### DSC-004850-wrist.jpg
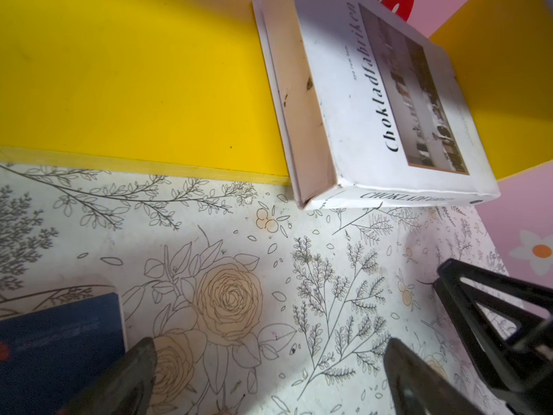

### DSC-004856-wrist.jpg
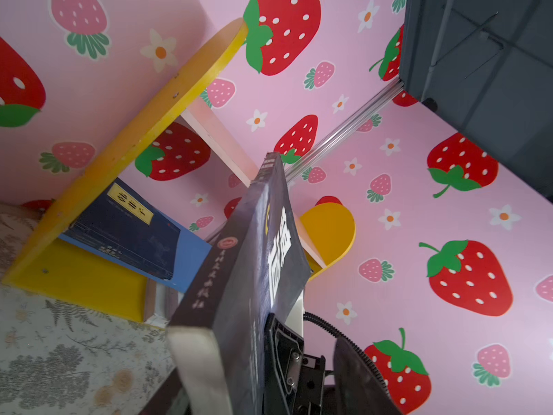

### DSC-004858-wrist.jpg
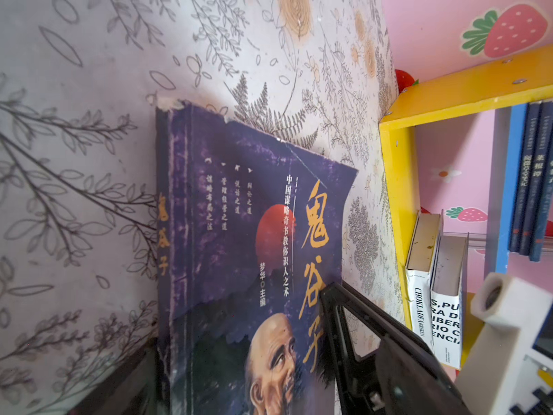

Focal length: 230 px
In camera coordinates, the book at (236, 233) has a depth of 10.7 centimetres.
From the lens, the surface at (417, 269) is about 41.4 centimetres away.
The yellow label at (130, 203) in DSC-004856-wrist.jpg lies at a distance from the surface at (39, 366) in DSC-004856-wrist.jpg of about 27.4 centimetres.
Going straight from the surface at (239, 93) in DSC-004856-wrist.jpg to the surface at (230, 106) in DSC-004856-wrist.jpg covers 3.7 centimetres.
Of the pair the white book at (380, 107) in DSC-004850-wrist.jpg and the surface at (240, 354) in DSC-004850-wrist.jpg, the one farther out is the white book at (380, 107) in DSC-004850-wrist.jpg.
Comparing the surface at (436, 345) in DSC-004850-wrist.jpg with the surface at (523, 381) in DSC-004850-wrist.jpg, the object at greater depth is the surface at (436, 345) in DSC-004850-wrist.jpg.
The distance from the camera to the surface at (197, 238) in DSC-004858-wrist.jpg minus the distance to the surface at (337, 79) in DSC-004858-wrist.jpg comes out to -14.0 centimetres.
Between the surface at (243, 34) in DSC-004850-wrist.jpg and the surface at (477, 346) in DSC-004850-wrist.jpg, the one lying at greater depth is the surface at (243, 34) in DSC-004850-wrist.jpg.
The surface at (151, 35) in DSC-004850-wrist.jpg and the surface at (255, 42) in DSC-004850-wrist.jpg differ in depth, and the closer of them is the surface at (151, 35) in DSC-004850-wrist.jpg.
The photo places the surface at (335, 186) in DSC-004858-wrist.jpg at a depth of 18.4 centimetres.
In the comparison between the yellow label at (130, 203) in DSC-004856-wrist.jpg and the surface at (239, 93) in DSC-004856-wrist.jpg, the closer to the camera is the yellow label at (130, 203) in DSC-004856-wrist.jpg.
